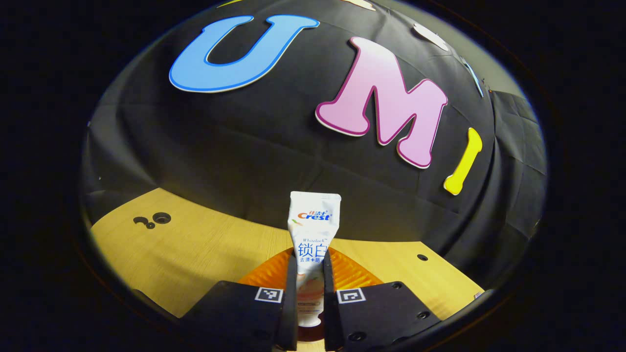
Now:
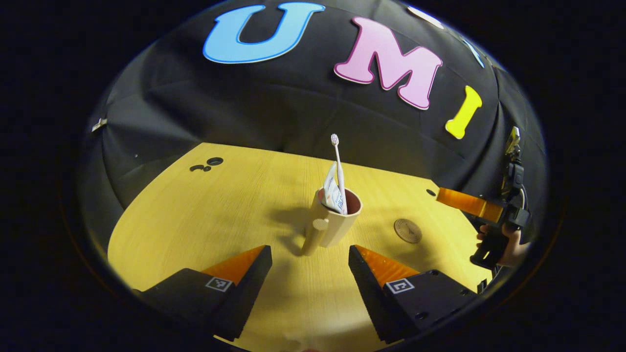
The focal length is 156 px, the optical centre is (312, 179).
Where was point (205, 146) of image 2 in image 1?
[158, 195]
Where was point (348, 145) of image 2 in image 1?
hidden
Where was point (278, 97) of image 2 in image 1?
[239, 148]
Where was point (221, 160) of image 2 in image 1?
[169, 218]
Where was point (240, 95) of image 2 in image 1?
[195, 139]
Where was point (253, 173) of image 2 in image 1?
[199, 248]
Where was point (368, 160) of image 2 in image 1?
[350, 232]
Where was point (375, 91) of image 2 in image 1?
[369, 147]
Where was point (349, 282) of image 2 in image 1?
out of view
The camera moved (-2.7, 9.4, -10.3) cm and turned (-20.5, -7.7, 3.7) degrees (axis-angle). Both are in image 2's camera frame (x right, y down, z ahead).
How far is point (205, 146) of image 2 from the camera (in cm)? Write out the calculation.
In image 1: (158, 195)
Lens distortion: too large to triangulate
Estimated depth ≈ 45.2 cm
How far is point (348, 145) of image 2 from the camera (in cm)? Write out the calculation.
In image 1: hidden, so can't triangulate
Estimated depth ≈ 50.6 cm
